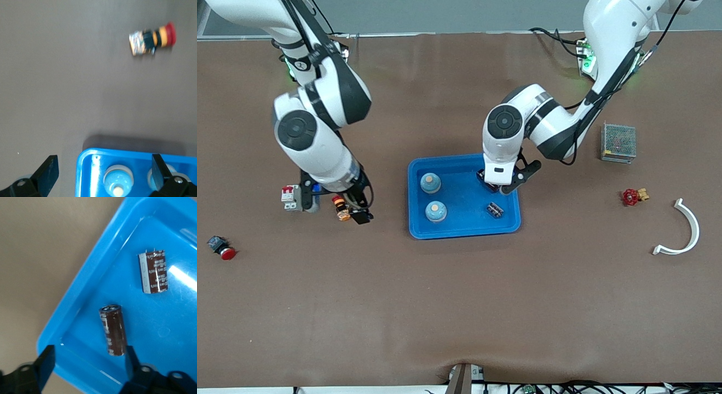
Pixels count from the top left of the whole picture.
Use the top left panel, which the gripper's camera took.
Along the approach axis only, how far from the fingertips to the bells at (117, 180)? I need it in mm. 132 millimeters.
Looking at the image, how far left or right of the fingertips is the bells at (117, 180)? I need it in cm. Right: 1.7 centimeters.
